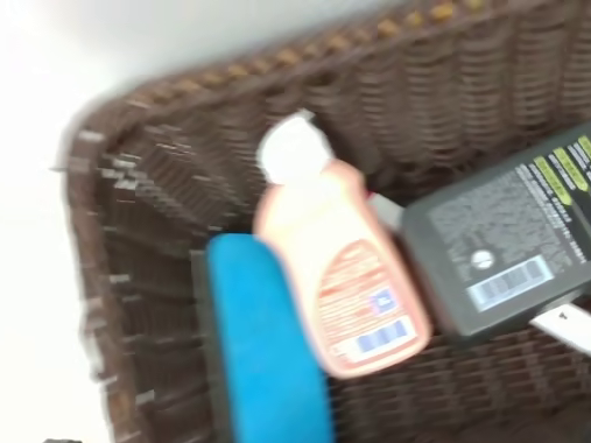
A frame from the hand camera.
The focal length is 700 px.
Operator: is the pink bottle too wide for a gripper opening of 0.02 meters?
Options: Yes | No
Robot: Yes
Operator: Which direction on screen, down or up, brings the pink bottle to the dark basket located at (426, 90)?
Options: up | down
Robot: up
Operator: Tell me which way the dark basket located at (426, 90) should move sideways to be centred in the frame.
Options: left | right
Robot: left
